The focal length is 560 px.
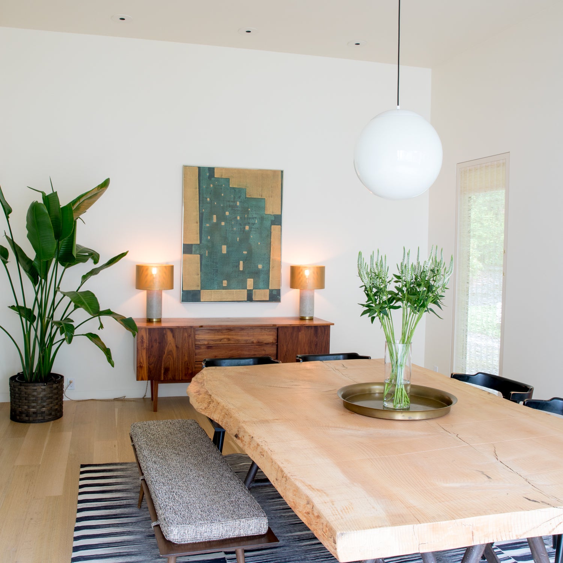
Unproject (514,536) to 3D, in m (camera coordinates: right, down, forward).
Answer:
(0.60, 0.66, 1.45)

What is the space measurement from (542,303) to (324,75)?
9.92 feet

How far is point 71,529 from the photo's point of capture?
2.81 meters

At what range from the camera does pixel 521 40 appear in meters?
4.59

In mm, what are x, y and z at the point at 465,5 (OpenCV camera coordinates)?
(1426, -2140, 4367)

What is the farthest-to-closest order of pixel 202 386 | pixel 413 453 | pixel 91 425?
pixel 91 425 → pixel 202 386 → pixel 413 453

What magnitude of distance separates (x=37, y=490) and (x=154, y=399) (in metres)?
1.68

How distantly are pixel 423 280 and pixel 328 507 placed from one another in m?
1.18

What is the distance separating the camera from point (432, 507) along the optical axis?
1.49m

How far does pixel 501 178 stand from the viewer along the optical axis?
16.0ft

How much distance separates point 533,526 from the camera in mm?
1477

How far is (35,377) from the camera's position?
4.61 metres

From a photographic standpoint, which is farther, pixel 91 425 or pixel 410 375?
pixel 91 425

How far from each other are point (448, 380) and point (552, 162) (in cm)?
223

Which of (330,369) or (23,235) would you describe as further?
(23,235)

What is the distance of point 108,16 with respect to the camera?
15.3 ft

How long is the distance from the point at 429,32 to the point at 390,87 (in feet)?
3.13

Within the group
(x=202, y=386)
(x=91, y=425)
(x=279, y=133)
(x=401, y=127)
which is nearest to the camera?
(x=401, y=127)

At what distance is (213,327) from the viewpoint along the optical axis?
4930 millimetres

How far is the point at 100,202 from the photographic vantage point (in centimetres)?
514

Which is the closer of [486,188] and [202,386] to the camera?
[202,386]

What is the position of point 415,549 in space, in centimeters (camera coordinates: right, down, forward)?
(33, 66, 138)

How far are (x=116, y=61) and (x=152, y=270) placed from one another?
6.41ft
